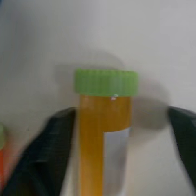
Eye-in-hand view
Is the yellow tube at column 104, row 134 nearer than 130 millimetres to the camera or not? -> Yes.
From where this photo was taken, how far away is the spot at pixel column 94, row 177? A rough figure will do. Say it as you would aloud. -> Ninety-four millimetres.
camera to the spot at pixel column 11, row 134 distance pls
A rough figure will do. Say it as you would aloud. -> One hundred twenty-one millimetres.
